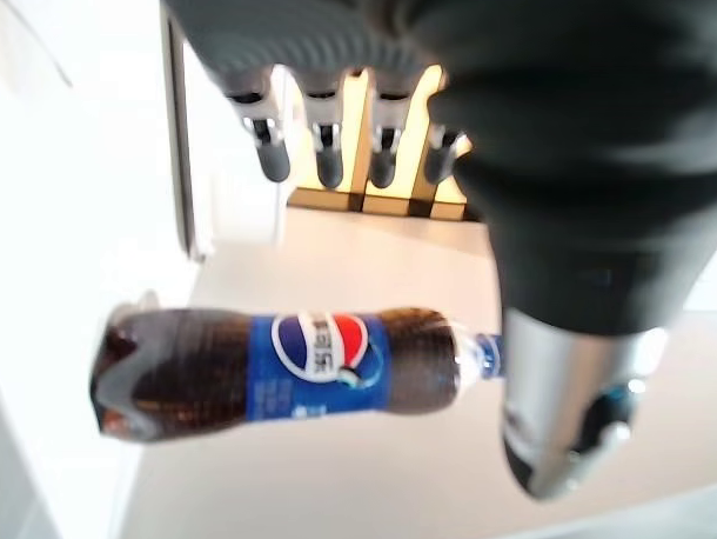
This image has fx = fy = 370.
Looking through the camera, pixel (x=521, y=335) is about 76 millimeters away.
The photo places pixel (x=11, y=440) at a depth of 124 millimeters.
In the real scene, pixel (x=114, y=67) and pixel (x=31, y=92) are separated by 97 millimeters, point to point.
The distance from pixel (x=11, y=440) to pixel (x=557, y=259) is 174 millimeters.
